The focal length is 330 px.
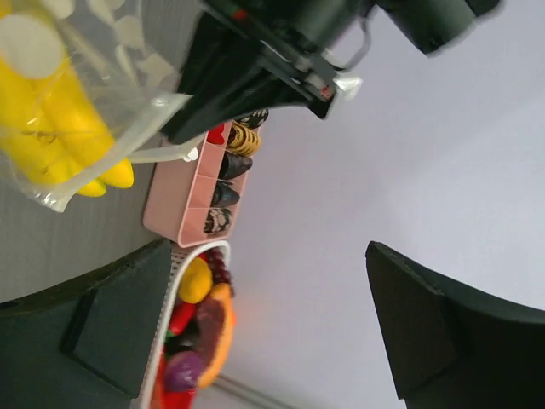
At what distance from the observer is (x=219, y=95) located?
7.99 inches

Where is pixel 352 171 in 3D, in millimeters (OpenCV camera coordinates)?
(168, -69, 706)

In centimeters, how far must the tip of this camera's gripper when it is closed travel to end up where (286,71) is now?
11.9

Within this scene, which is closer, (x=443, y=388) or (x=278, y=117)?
(x=443, y=388)

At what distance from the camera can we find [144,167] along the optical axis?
53.5cm

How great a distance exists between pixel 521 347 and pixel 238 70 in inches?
7.23

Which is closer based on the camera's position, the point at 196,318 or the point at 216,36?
the point at 216,36

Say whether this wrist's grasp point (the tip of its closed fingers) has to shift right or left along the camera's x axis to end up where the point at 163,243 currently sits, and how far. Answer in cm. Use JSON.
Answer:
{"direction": "left", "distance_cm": 4.3}

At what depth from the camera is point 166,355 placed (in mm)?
605

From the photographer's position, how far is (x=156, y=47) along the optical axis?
47.6 cm

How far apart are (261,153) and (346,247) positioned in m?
0.28

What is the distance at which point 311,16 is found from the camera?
0.647 ft

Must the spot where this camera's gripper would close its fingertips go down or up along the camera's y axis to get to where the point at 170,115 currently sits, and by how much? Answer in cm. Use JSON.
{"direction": "up", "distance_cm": 7.0}

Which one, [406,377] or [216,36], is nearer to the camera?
[406,377]

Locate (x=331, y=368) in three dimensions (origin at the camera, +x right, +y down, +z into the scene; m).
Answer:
(0.135, 0.382, 0.770)

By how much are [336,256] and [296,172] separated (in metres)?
0.20

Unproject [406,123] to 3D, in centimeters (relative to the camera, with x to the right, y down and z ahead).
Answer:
(26.7, -16.1, 66.6)

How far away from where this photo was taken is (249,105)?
23.6 centimetres

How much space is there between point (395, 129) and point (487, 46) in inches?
8.41

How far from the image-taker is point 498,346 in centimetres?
6.1

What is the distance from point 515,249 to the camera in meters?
0.63

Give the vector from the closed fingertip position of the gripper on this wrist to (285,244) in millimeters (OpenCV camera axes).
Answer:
(30, 75, 616)

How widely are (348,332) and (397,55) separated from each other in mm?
596

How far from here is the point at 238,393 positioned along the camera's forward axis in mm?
808

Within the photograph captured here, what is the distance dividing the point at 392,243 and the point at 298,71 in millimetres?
562

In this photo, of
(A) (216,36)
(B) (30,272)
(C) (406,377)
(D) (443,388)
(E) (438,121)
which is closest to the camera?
(D) (443,388)

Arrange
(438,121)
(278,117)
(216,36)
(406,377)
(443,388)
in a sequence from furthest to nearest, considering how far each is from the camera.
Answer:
(278,117)
(438,121)
(216,36)
(406,377)
(443,388)
